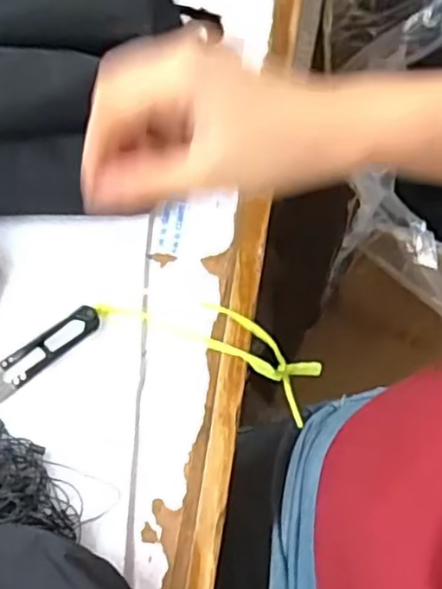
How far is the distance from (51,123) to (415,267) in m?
0.401

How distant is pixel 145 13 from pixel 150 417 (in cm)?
24.2

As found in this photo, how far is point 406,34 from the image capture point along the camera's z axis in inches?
29.66

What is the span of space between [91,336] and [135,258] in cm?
5.9

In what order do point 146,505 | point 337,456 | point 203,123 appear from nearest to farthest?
point 203,123 → point 146,505 → point 337,456

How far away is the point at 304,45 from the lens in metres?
1.529

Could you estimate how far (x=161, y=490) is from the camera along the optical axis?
0.381 metres

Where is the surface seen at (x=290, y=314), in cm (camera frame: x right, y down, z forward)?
(8.3, 3.0, 82.9)

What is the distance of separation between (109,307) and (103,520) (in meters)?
0.137

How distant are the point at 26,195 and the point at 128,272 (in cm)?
8.3

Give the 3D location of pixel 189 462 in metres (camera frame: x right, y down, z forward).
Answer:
(-0.019, 0.104, 0.391)

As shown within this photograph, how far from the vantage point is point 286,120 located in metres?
0.347

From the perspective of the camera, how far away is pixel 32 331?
0.416 metres

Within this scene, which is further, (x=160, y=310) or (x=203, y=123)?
(x=160, y=310)

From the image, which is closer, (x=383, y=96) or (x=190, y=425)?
(x=383, y=96)

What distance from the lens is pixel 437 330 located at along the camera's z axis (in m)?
0.822

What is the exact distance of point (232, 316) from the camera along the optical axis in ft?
1.406

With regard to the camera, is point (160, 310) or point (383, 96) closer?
point (383, 96)

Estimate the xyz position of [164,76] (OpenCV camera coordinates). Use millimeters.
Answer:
(-29, -101, 345)

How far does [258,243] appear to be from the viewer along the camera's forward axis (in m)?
0.465

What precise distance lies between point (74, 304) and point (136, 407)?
79 millimetres

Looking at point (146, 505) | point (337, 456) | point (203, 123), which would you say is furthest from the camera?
point (337, 456)

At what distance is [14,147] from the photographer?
427 millimetres
